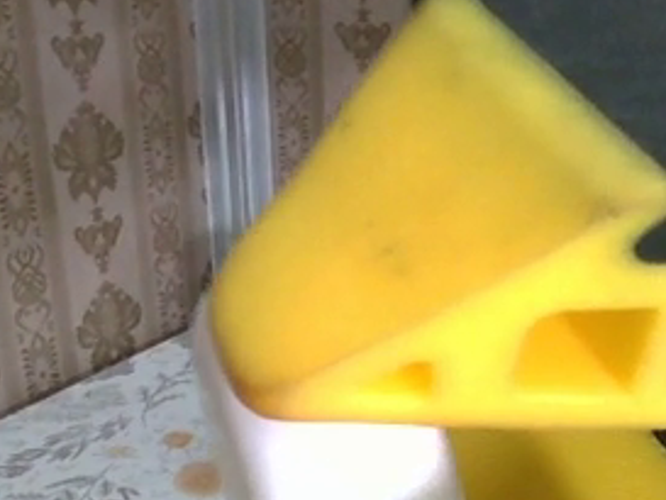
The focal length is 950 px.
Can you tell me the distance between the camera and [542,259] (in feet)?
0.214

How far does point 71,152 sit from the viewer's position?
0.681 metres

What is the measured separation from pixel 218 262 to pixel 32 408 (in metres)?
0.234

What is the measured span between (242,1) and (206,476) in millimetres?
396

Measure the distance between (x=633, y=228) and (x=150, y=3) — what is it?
2.327 feet

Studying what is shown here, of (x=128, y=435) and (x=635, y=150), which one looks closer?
(x=635, y=150)

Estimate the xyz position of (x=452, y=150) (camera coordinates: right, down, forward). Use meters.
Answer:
(0.009, -0.008, 0.074)

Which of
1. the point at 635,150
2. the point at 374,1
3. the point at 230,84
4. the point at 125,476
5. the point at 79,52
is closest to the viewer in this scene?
the point at 635,150

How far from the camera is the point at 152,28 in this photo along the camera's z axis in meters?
0.735

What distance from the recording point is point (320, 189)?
0.264 ft

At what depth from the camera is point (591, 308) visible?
0.225 ft

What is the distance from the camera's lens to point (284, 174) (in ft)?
2.657

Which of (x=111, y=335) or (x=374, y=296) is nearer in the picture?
(x=374, y=296)

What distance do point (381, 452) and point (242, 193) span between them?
0.737m

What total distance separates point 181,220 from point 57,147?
147 millimetres

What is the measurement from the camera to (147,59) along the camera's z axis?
2.409 feet

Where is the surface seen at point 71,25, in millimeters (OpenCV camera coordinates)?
(-183, -156, 668)

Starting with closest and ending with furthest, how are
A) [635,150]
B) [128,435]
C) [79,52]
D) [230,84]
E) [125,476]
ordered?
1. [635,150]
2. [125,476]
3. [128,435]
4. [79,52]
5. [230,84]

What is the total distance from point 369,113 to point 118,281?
679 millimetres

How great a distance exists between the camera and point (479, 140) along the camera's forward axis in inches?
2.85

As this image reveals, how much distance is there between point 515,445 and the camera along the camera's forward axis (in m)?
0.138

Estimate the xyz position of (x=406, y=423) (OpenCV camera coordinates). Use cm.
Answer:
(0.6, 1.4, 7.7)

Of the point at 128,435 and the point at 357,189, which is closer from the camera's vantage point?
the point at 357,189
